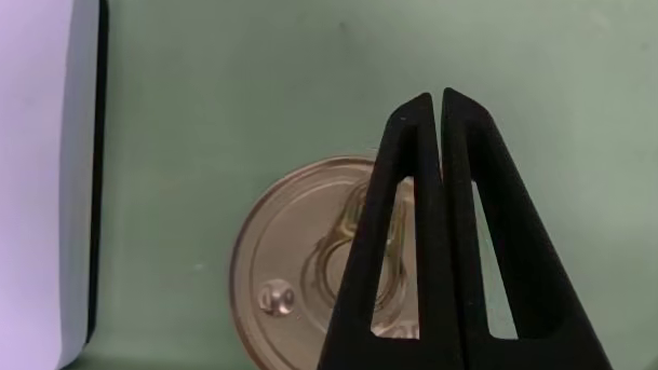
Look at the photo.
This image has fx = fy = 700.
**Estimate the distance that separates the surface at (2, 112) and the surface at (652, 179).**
approx. 7.4 inches

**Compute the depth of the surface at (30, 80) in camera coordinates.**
approx. 8.1 inches

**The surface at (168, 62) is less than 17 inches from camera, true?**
yes

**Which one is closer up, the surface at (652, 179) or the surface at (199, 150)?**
the surface at (652, 179)

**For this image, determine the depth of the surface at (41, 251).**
approx. 8.1 inches

